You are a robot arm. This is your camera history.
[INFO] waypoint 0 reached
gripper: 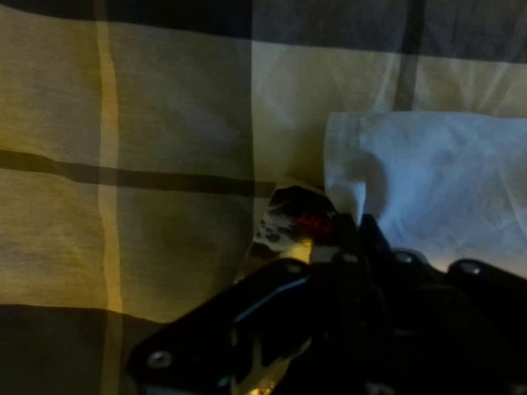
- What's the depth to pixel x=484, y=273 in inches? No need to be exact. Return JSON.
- {"answer_in": 4}
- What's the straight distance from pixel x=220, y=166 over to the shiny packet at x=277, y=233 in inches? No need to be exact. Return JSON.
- {"answer_in": 2}
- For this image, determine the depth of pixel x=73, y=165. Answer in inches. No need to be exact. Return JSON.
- {"answer_in": 8}
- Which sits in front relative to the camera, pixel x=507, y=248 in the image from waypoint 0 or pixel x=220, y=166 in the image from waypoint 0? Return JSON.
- {"answer": "pixel x=507, y=248 in the image from waypoint 0"}
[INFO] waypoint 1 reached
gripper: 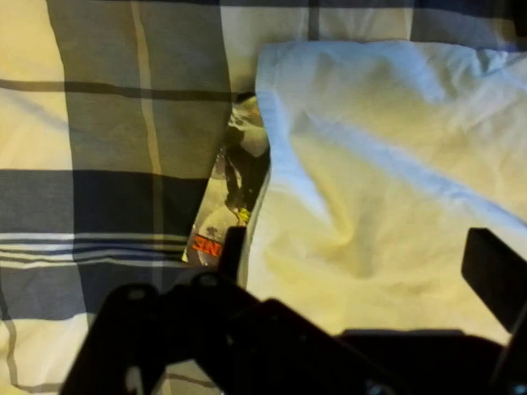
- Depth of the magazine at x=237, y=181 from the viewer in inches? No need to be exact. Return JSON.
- {"answer_in": 14}
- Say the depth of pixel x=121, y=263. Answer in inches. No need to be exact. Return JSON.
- {"answer_in": 15}
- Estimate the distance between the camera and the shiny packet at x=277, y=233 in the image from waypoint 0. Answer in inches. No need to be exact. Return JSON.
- {"answer_in": 8}
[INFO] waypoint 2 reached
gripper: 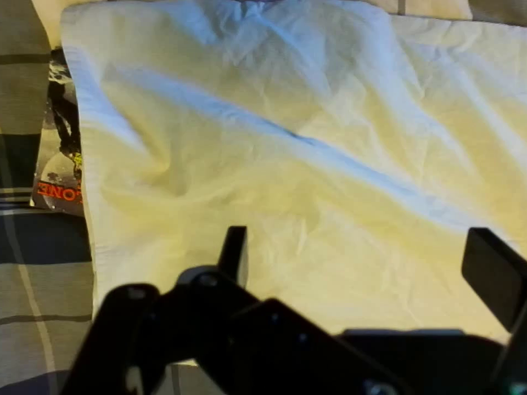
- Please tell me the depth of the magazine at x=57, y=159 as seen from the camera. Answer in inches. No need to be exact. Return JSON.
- {"answer_in": 17}
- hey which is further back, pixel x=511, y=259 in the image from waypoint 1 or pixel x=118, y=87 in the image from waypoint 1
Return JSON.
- {"answer": "pixel x=118, y=87 in the image from waypoint 1"}
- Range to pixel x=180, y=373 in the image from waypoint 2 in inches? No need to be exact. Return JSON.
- {"answer_in": 21}
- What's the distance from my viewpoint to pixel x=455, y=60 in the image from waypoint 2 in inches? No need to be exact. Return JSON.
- {"answer_in": 17}
